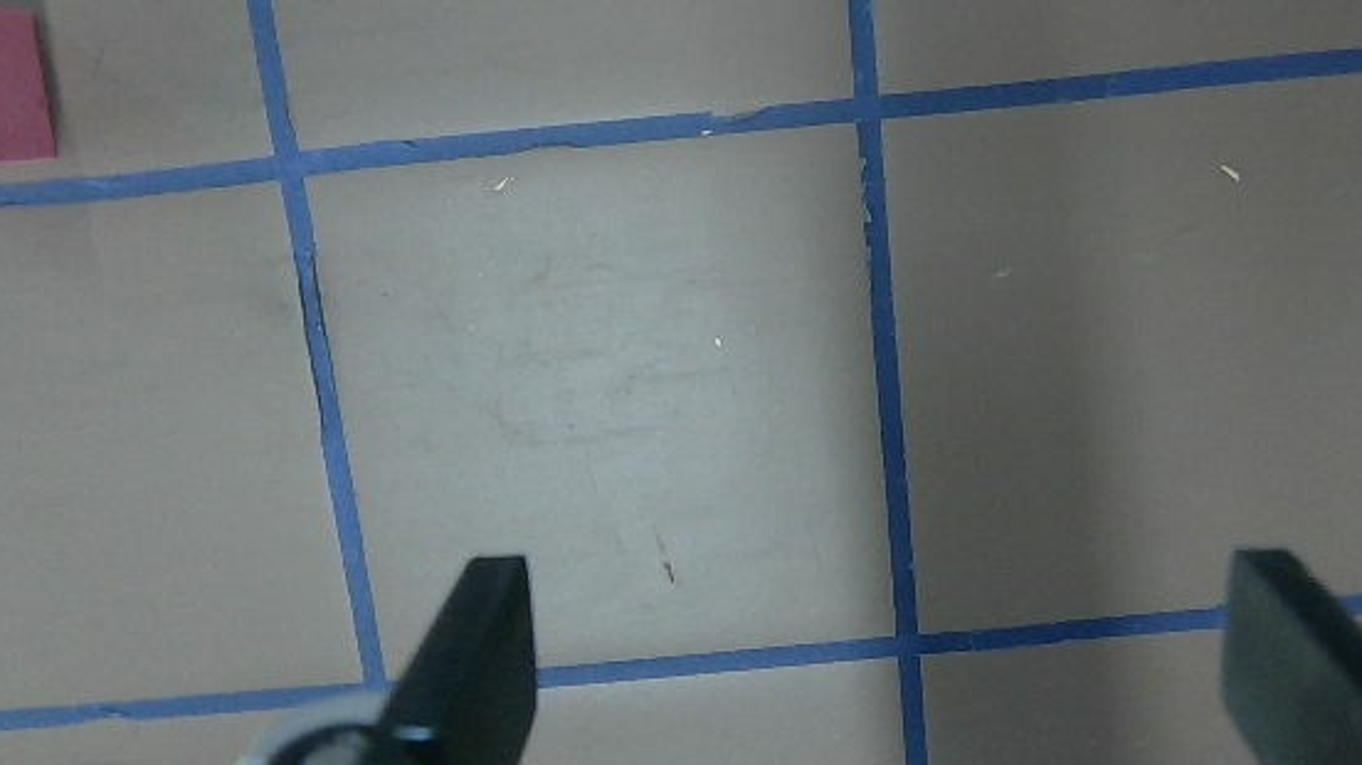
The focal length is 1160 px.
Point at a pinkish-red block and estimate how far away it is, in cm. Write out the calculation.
Pixel: (16, 80)
Edge pixels: (20, 11), (20, 159)
Size in the image = 159 - 11 = 148 px
True size ≈ 6.0 cm
Depth = focal length · true size / size in the image = 1160 · 6.0 / 148 = 47.0 cm
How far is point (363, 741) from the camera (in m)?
0.10
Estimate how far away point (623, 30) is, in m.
0.47
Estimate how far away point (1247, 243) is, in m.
0.48
